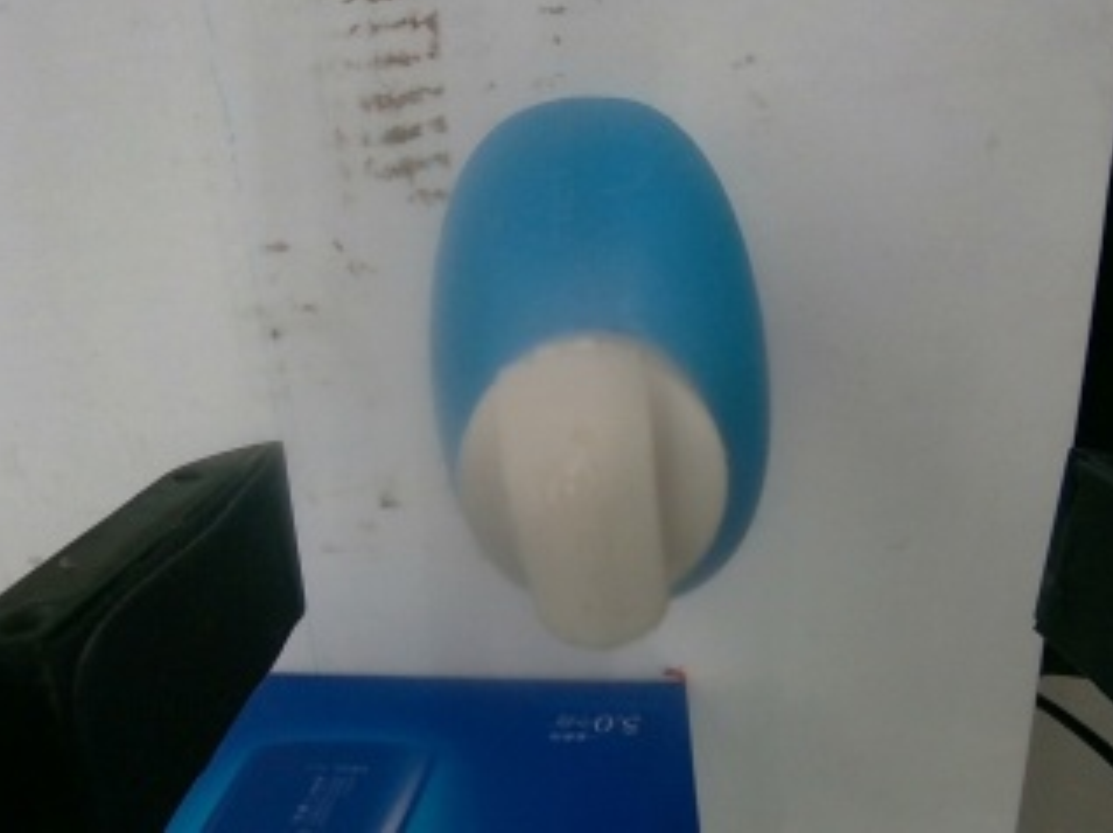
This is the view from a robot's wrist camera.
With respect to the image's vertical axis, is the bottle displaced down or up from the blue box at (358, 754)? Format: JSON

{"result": "up"}

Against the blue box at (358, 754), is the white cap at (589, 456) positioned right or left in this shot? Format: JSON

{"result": "right"}

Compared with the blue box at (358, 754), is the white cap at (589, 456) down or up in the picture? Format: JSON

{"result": "up"}

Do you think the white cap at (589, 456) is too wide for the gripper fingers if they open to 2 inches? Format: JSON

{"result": false}

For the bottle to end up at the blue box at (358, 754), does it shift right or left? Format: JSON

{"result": "left"}

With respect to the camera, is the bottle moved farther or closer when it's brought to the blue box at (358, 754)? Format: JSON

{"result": "farther"}

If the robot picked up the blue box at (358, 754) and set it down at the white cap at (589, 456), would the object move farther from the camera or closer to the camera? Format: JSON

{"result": "closer"}

